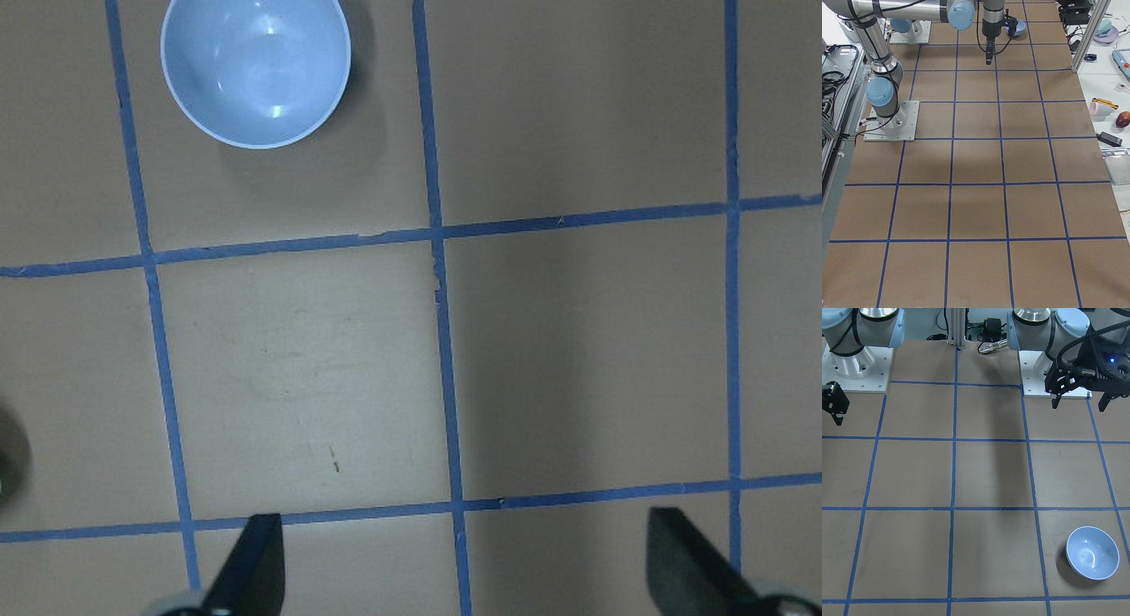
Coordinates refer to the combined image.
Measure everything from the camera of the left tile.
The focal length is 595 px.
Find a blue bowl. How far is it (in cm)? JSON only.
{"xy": [257, 67], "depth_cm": 46.6}
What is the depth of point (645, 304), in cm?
49.5
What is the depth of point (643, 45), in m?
0.47
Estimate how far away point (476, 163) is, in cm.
48.1
